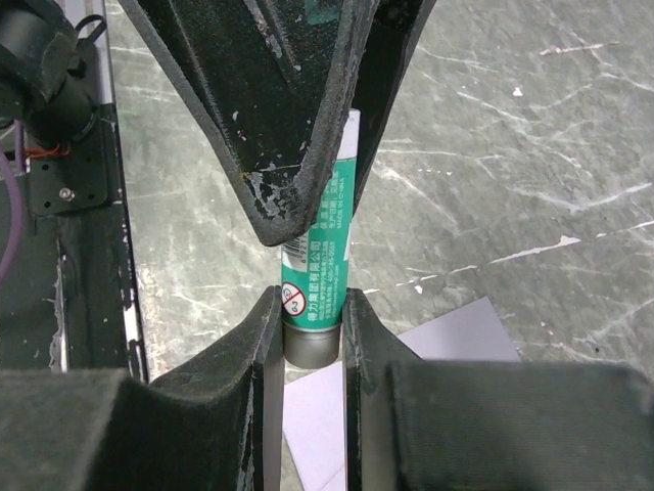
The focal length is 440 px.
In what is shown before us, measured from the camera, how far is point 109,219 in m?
0.430

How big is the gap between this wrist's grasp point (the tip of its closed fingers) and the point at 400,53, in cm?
7.9

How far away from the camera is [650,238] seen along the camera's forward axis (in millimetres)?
445

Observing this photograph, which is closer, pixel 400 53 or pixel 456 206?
pixel 400 53

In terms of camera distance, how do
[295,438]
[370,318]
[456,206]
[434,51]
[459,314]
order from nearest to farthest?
[370,318] < [295,438] < [459,314] < [456,206] < [434,51]

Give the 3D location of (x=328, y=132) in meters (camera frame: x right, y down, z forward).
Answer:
(0.000, -0.024, 0.095)

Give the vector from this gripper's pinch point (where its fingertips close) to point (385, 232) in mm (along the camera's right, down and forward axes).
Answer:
(60, -31, 287)

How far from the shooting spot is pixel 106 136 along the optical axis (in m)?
0.455

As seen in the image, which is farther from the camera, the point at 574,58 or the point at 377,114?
the point at 574,58

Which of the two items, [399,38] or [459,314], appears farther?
[459,314]

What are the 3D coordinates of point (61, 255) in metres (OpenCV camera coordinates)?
(-0.246, 0.009, 0.415)

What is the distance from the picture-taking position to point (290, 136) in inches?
3.82

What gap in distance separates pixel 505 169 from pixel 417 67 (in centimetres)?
15.3

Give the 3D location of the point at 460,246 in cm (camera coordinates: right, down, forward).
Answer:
(13.2, 0.0, 43.5)

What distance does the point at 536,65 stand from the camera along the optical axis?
1.659ft

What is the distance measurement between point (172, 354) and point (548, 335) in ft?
1.135

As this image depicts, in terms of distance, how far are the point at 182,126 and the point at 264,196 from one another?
1.322 feet

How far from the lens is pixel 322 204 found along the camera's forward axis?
11.4 centimetres

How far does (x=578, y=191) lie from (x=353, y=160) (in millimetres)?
430

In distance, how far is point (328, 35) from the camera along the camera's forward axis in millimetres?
89

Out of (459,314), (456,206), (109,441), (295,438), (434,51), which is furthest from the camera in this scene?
(434,51)

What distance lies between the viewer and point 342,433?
0.377m

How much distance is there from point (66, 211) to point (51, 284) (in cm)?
7.1

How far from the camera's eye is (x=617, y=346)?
0.410 meters

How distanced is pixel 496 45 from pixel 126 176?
438 millimetres

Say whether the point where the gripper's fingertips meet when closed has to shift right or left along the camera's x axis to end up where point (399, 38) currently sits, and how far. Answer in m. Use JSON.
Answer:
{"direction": "right", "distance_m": 0.022}

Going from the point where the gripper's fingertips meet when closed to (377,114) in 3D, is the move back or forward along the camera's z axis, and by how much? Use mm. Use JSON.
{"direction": "back", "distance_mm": 27}
